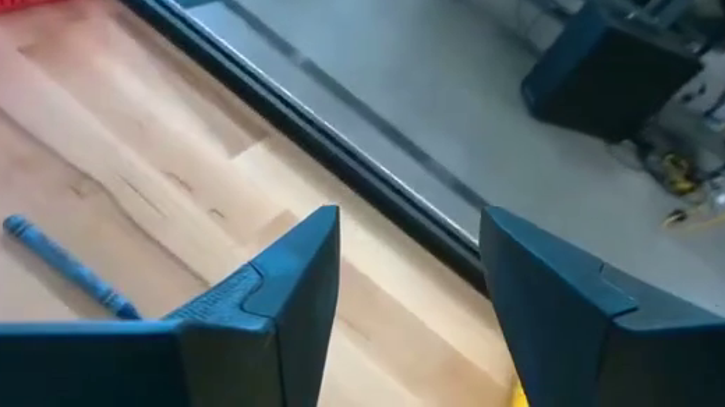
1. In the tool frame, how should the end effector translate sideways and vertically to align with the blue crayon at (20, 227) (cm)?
left by 20.2 cm / down by 6.4 cm
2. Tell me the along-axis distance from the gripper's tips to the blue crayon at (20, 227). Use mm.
~114 mm
